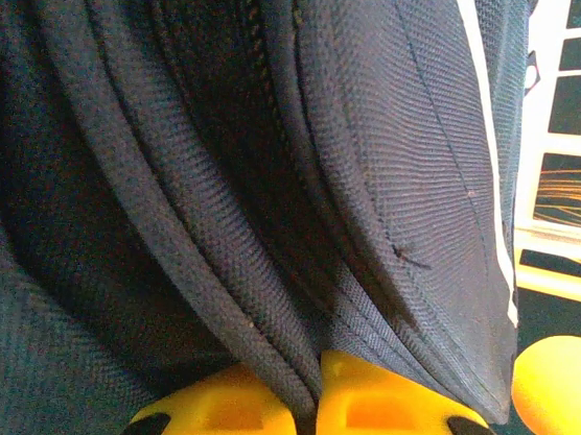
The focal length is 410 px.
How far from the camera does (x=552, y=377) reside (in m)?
0.66

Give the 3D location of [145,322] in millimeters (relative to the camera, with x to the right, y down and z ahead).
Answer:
(-25, 18, 72)

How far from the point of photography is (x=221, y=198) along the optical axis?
62 millimetres

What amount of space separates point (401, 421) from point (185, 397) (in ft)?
0.12

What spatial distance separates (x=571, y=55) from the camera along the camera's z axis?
1.428 feet

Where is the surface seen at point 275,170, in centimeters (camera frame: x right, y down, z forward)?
(-0.2, -0.8, 6.8)

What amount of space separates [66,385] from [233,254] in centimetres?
3.7

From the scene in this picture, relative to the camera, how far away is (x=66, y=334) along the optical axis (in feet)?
0.22

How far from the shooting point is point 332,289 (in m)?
0.08

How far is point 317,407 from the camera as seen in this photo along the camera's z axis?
0.07 m

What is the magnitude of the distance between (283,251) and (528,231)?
2.703 feet

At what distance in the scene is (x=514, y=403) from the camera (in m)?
0.66

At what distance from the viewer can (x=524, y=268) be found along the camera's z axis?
752 millimetres

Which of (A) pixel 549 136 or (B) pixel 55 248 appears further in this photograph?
(A) pixel 549 136

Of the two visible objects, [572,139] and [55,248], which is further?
[572,139]

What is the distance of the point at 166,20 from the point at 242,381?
59mm

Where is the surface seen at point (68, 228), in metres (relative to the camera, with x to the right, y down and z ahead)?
(-0.034, 0.002, 0.064)

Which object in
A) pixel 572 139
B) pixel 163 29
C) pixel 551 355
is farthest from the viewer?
pixel 551 355

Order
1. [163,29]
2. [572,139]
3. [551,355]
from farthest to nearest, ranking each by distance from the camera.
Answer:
1. [551,355]
2. [572,139]
3. [163,29]

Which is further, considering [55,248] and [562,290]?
[562,290]

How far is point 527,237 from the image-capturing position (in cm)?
76.2
